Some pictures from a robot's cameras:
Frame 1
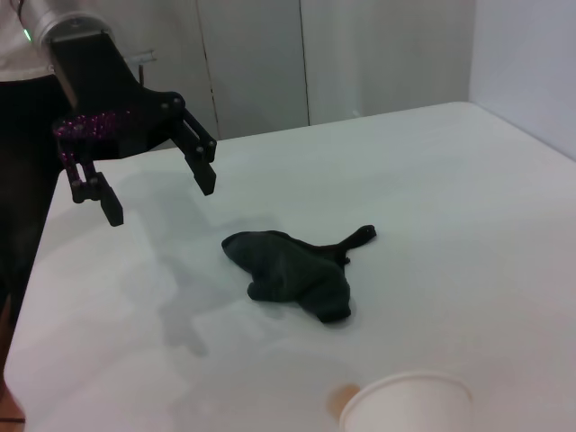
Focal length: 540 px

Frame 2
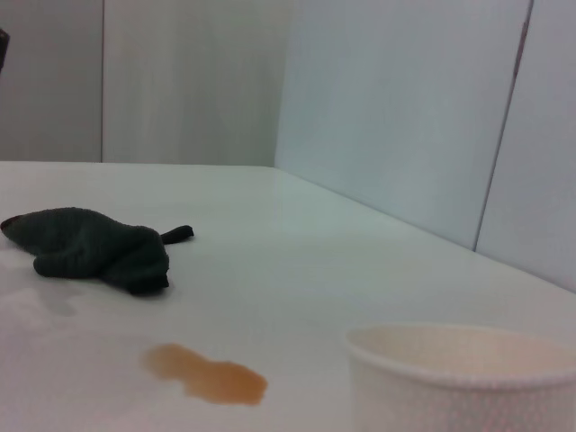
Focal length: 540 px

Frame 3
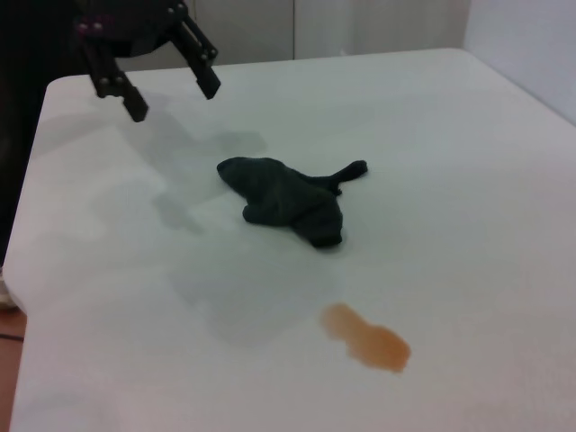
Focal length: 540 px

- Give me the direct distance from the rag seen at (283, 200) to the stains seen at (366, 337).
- 13.7 cm.
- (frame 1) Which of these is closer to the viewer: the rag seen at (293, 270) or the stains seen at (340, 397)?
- The stains.
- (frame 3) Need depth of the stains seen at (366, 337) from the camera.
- 37.2 cm.
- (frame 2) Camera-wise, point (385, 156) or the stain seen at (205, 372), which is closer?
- The stain seen at (205, 372).
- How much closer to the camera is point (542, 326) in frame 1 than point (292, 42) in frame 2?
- 37.9 cm.
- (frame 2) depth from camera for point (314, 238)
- 52.8 cm.
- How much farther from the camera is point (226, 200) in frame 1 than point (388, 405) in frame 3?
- 27.0 cm.
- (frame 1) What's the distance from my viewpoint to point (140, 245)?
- 53.9 cm.
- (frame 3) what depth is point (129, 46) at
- 40.5 cm.
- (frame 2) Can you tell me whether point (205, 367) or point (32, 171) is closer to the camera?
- Point (205, 367).
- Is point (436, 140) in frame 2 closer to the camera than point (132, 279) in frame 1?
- Nope.
